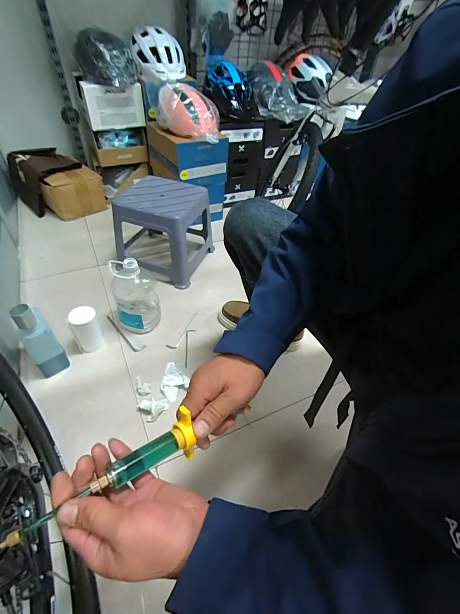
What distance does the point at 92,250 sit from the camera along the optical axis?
1.194 m

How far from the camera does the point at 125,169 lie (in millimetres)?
1408

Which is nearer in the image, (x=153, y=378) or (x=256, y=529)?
(x=256, y=529)

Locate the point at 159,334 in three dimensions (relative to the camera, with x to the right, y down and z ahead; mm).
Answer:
(-216, 86, 934)

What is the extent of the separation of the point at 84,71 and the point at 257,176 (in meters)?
0.812

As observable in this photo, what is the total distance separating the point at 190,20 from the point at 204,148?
495 mm

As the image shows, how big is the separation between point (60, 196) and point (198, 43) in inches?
33.49

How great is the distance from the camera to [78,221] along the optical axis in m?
1.342

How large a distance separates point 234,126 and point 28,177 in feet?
2.873

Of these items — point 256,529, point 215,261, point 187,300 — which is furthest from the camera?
point 215,261

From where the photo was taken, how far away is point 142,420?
2.474 ft

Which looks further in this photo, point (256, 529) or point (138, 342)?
point (138, 342)

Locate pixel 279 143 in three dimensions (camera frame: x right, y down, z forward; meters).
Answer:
(0.224, -0.733, 1.364)

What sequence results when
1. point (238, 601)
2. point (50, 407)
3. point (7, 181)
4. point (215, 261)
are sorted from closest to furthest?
1. point (238, 601)
2. point (50, 407)
3. point (215, 261)
4. point (7, 181)

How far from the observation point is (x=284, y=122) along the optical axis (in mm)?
1320

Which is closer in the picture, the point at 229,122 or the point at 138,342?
the point at 138,342

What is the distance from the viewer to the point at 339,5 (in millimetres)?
1253

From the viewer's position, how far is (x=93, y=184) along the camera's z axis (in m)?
1.346

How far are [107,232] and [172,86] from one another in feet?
2.026

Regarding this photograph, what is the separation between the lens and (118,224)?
41.09 inches

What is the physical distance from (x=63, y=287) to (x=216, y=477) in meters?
0.811

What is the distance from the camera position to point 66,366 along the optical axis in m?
0.818

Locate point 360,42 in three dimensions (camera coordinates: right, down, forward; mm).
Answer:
(366, -745, 855)
